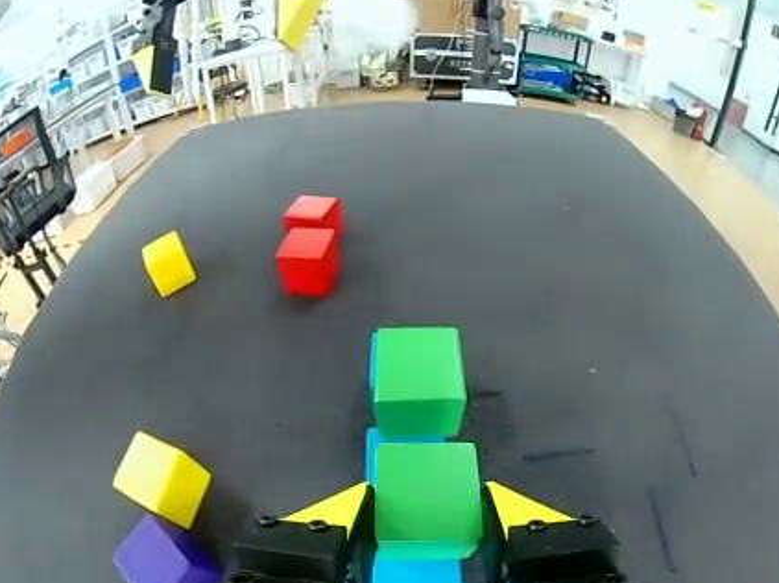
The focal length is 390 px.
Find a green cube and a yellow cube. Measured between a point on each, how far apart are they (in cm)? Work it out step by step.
Green cube: pixel (419, 388), depth ≈ 12.5 cm
Yellow cube: pixel (165, 257), depth ≈ 21.2 cm
Offset in the image plane ≈ 19.6 cm
Depth offset = 21.2 - 12.5 = 8.7 cm
Straight-line distance = sqrt(offset in the image plane^2 + depth offset^2) = sqrt(19.6^2 + 8.7^2) = 21.4 cm
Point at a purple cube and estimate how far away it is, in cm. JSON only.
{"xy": [165, 567], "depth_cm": 10.0}
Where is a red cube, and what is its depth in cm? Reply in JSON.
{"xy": [309, 253], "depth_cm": 21.2}
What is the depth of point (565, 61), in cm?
314.3
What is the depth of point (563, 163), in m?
0.378
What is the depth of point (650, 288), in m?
0.255
